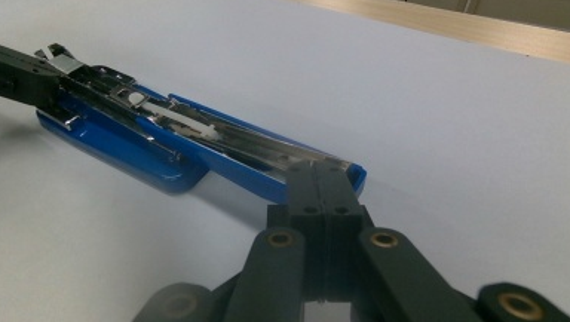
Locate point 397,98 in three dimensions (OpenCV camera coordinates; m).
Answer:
(0.073, -0.040, 0.210)

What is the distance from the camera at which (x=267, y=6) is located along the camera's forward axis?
1.033 ft

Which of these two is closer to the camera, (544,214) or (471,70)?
(544,214)

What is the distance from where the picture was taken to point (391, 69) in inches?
9.21

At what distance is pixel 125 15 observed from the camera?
1.040ft

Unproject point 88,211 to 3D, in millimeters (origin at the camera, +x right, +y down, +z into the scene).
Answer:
(-100, 26, 161)

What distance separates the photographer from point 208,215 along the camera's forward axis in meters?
0.16

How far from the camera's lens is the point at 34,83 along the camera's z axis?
17.9 centimetres

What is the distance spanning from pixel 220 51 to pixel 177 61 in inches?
1.38

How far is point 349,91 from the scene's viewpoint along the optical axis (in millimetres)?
218

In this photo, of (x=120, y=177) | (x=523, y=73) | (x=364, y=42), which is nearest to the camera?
(x=120, y=177)

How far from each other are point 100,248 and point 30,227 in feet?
0.14

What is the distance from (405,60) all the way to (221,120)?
0.16 meters

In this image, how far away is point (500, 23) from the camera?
1.042ft

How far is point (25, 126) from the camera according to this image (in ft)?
0.68

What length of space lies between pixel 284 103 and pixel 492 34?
0.23 meters

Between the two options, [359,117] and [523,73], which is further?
[523,73]

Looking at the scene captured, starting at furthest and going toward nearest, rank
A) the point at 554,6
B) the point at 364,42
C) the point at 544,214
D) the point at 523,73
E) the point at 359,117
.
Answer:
the point at 554,6, the point at 364,42, the point at 523,73, the point at 359,117, the point at 544,214

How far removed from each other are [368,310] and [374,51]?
0.22 metres

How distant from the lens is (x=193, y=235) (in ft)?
0.49

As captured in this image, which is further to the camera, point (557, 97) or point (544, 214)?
point (557, 97)

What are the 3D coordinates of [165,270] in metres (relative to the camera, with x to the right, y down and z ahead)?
(-0.052, 0.048, 0.138)

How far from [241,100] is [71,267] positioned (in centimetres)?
13.4
